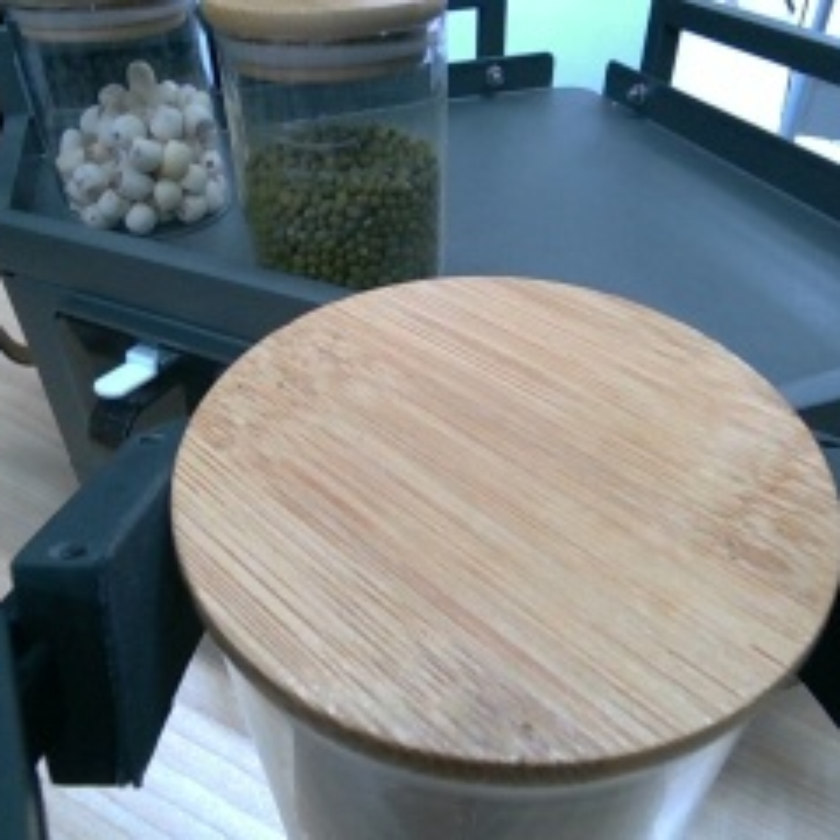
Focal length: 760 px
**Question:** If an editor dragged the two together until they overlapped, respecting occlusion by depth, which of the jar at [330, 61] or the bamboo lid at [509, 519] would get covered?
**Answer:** The jar

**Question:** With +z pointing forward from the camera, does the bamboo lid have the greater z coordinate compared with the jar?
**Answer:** No

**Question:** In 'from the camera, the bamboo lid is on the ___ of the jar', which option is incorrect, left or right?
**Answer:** Left

